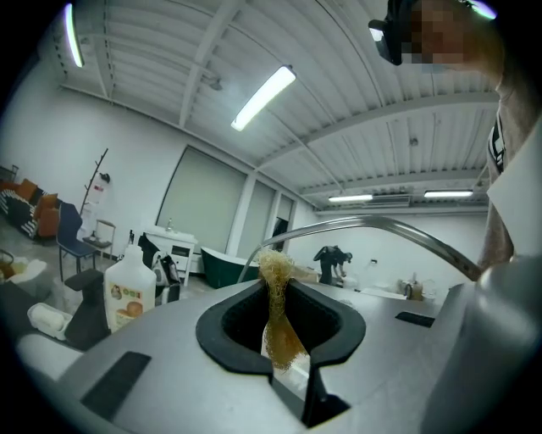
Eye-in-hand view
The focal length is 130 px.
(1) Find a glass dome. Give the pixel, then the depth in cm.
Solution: This photo doesn't show any glass dome.
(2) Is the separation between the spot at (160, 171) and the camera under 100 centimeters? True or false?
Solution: False.
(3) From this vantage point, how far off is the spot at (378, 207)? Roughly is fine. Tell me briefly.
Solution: Around 319 centimeters.
